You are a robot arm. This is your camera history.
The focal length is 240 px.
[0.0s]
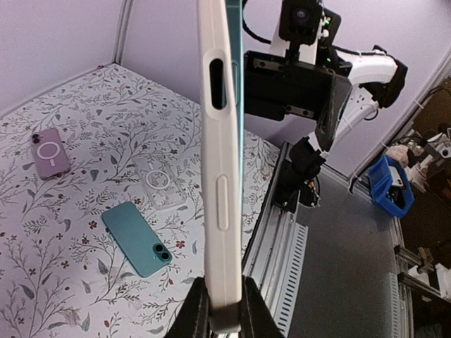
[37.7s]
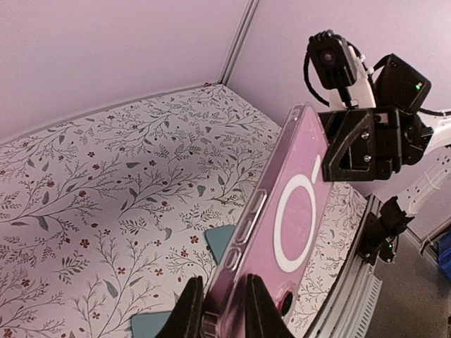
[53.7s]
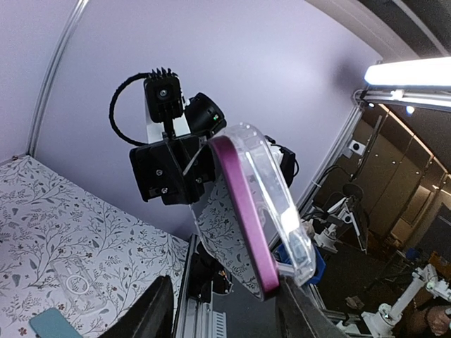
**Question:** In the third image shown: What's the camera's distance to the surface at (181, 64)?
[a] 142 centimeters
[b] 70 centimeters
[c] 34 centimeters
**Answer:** b

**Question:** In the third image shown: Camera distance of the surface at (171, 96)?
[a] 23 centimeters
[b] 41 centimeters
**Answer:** a

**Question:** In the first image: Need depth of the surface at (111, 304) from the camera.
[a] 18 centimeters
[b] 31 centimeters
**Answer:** b

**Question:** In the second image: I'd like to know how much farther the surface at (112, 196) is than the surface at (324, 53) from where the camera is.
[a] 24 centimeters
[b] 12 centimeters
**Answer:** a

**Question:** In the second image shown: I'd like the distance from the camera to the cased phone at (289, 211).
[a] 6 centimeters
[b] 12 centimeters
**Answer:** b

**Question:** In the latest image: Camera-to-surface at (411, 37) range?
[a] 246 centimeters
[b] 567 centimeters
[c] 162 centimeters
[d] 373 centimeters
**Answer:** c

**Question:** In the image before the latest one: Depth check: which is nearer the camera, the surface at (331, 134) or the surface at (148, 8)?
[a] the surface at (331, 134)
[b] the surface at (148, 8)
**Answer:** a

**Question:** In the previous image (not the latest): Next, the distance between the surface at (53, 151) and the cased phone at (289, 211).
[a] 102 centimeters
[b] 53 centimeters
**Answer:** b

